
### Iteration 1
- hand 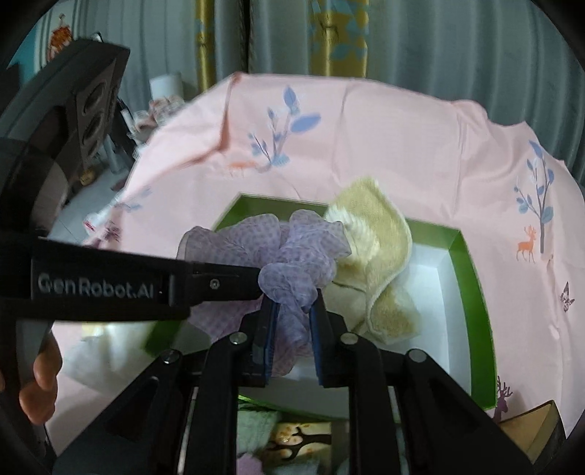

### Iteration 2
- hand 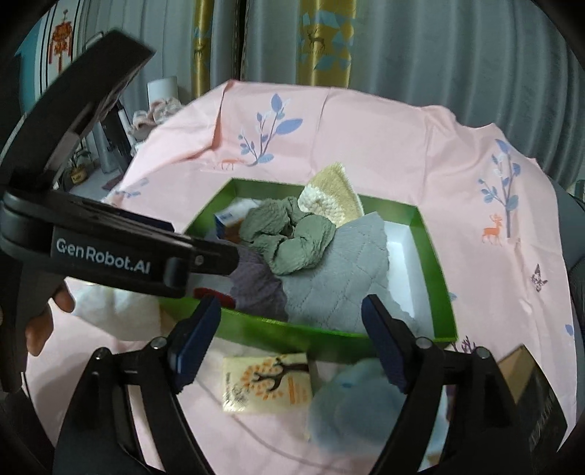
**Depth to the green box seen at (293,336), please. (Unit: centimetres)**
15.4

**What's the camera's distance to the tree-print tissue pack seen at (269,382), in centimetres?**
15.0

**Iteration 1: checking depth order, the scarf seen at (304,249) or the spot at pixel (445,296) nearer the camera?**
scarf seen at (304,249)

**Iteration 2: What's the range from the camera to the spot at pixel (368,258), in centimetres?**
21.9

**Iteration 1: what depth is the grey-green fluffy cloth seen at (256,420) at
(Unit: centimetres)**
11.1

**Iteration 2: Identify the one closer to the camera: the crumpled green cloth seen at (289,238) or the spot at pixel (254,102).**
crumpled green cloth seen at (289,238)

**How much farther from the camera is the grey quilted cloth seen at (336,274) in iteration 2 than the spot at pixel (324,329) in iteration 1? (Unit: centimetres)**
12.0

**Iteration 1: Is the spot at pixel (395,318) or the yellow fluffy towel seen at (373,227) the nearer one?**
spot at pixel (395,318)

